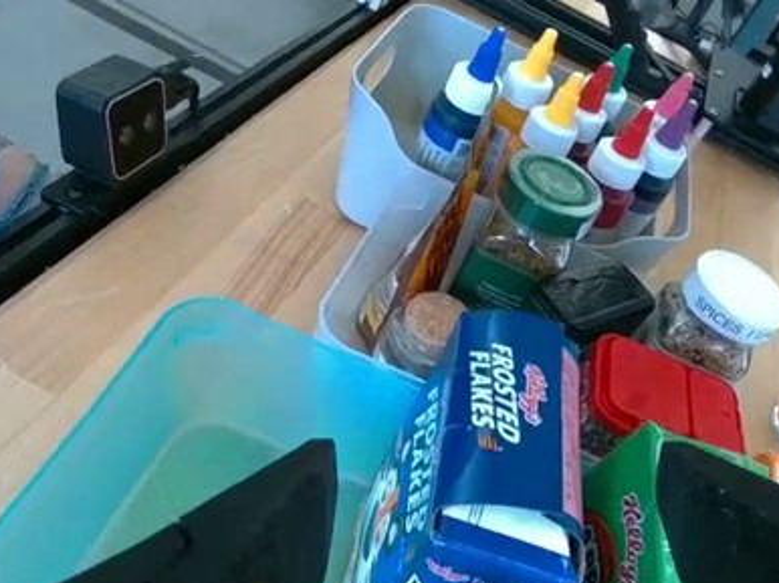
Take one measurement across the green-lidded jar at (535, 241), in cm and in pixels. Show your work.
Physical span ~ 3.7 cm
Opposite edges: (489, 220), (568, 256)
Span in the image = sqrt((568 - 489)**2 + (256 - 220)**2) = 87 px
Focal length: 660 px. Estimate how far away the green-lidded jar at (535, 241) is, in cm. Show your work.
Depth = focal length * physical span / span in the image = 660 * 3.7 / 87 = 28.1 cm
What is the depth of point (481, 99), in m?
0.333
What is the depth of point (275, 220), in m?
0.368
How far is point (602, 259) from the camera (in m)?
0.312
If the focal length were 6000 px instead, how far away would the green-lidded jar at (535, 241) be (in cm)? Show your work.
Depth = focal length * physical span / span in the image = 6000 * 3.7 / 87 = 255.2 cm
